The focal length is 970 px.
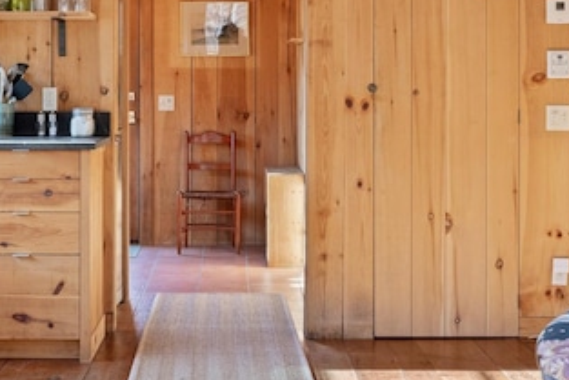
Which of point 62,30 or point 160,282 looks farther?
point 160,282

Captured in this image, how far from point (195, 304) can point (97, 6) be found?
5.63ft

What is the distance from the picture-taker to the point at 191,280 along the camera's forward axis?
19.8 feet

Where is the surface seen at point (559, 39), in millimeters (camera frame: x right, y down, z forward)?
(1284, -709, 4573)

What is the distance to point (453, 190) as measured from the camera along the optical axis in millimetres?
4605

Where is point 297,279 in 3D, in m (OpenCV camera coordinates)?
(0.08, 0.56, 6.19)

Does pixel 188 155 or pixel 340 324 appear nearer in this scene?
pixel 340 324

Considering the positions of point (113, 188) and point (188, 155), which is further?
point (188, 155)

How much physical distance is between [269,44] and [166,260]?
1901mm

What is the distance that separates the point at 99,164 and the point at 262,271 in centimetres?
230

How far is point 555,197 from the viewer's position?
4618 millimetres

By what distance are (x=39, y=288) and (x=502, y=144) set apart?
2221mm

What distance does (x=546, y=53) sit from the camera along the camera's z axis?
4574mm

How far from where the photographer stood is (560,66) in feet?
15.0

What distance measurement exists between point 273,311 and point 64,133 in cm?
146

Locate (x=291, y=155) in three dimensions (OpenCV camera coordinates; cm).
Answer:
(6, -27, 754)

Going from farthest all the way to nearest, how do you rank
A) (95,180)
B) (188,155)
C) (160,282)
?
(188,155) → (160,282) → (95,180)

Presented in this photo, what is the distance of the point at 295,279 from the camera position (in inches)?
243

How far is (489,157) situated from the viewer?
4.60 m

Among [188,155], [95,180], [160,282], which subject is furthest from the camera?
[188,155]

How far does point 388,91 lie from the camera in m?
4.55

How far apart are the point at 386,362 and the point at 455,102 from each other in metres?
1.26

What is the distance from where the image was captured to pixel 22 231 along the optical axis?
161 inches
